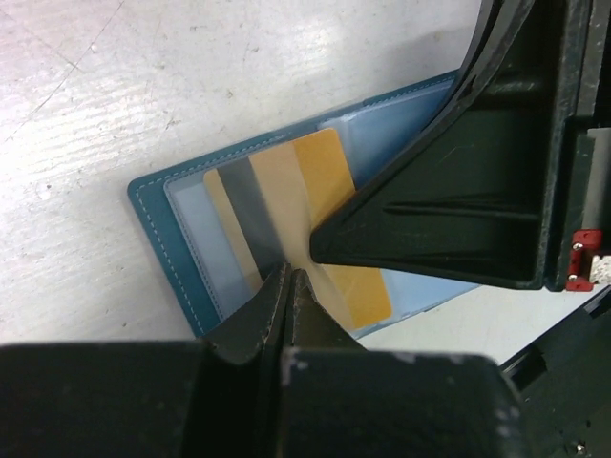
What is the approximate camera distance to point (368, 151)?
156 millimetres

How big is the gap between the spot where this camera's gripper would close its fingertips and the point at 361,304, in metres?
0.035

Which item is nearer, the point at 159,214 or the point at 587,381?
the point at 159,214

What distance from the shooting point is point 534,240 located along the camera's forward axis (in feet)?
0.379

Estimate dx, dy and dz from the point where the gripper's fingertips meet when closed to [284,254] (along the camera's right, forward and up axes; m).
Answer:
(-0.003, 0.001, 0.009)

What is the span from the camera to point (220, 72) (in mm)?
139

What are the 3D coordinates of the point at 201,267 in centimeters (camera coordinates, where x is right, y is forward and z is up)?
(-3.9, 14.4, -1.3)

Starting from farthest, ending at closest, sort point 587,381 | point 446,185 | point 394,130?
point 587,381
point 394,130
point 446,185

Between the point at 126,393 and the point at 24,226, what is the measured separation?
11.9 cm

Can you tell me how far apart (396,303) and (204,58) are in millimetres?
129

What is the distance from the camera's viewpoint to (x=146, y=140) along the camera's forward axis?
132 millimetres

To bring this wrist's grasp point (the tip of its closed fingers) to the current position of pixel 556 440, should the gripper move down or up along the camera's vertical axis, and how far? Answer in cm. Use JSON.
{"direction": "down", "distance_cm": 13.0}

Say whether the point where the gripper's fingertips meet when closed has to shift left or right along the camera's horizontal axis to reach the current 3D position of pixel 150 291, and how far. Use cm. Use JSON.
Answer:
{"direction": "left", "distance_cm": 5.2}

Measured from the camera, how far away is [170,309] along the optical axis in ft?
0.472

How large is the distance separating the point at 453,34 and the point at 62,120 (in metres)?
0.173

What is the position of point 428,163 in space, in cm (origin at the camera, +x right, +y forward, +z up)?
(4.2, 12.5, 2.3)

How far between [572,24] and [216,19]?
11.1 centimetres

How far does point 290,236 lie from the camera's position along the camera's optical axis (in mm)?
149

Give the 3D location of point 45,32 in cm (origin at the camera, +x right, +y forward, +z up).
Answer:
(-8.1, 11.6, 6.3)

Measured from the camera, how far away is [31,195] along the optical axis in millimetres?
121

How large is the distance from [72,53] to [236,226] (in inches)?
3.06

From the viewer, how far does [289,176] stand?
145 millimetres

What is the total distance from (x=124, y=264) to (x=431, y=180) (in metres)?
0.112

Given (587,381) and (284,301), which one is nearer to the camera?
(284,301)

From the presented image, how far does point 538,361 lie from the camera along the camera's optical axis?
0.253 metres

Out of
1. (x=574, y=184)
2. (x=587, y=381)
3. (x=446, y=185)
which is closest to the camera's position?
(x=574, y=184)

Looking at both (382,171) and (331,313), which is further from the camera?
(331,313)
